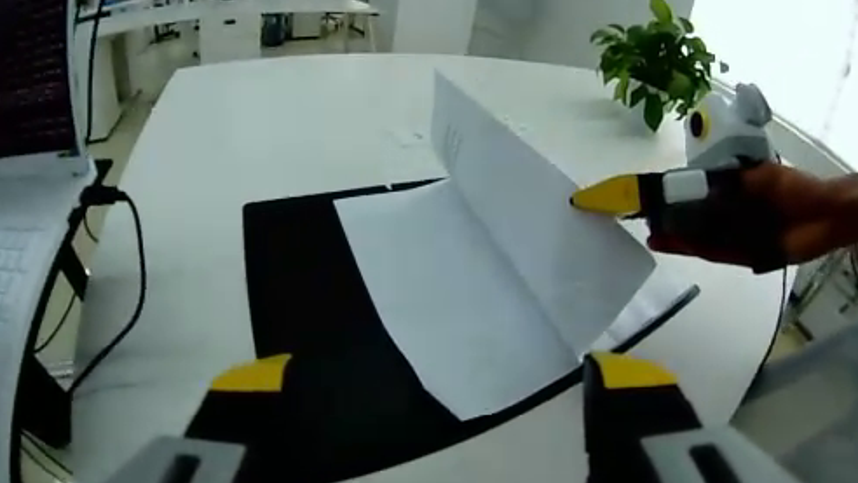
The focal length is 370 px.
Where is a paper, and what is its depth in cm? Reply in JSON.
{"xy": [496, 283], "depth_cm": 35.2}
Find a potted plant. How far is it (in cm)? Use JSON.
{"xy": [658, 61], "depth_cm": 80.9}
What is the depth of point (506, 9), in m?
3.261
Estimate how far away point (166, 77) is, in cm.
293.2
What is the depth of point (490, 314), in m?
0.319
